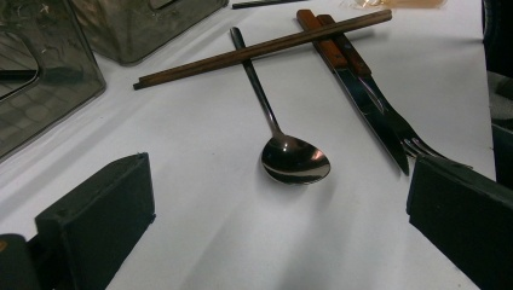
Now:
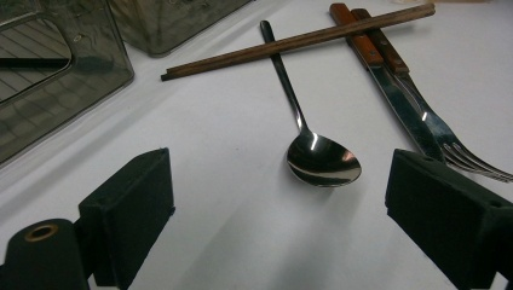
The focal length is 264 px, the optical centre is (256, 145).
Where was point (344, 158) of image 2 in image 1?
[314, 157]
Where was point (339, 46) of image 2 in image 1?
[306, 51]
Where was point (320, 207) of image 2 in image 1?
[295, 204]
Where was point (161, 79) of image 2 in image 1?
[134, 87]
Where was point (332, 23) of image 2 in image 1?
[299, 29]
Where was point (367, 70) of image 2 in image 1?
[333, 73]
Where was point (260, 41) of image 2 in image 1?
[231, 48]
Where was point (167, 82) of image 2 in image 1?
[140, 91]
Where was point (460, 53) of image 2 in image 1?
[415, 55]
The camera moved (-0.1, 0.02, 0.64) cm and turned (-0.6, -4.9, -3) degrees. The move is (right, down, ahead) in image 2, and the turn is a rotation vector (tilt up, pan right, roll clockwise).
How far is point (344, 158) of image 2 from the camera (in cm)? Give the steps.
Match in image 1: (314, 157)
Lens distortion: small
Corrected for the turn = (314, 157) rotated by (0.6, 4.9, 3) degrees = (337, 158)
Shift in x = 337 − 344 = -7 px, too small to triangulate
Estimated depth ≈ 13.1 cm
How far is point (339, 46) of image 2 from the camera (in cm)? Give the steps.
Match in image 1: (306, 51)
Lens distortion: small
Corrected for the turn = (306, 51) rotated by (0.6, 4.9, 3) degrees = (335, 49)
Shift in x = 335 − 339 = -4 px, too small to triangulate
Estimated depth ≈ 23.2 cm
